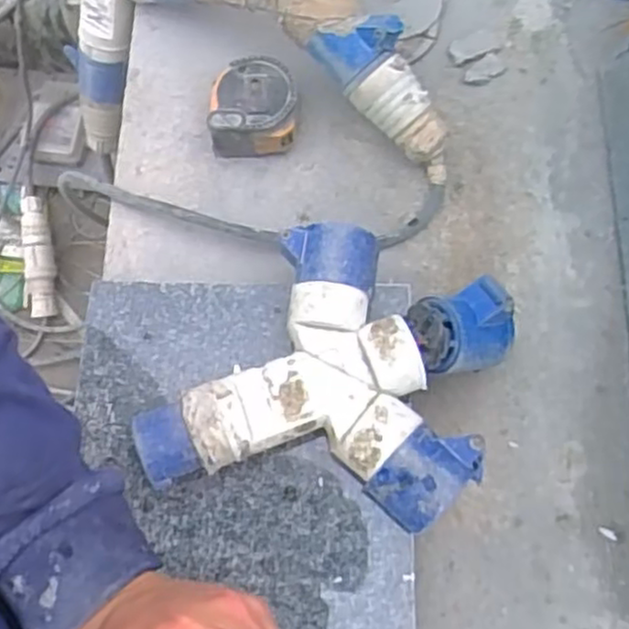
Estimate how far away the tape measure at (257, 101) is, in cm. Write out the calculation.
Edge pixels: (251, 57), (251, 157)
Actual span ≈ 7.8 cm
Span in pixels = 157 - 57 = 100 px
Focal length ≈ 720 px
Distance from the camera = focal length × actual span / span in pixels = 720 × 7.8 / 100 = 56.2 cm
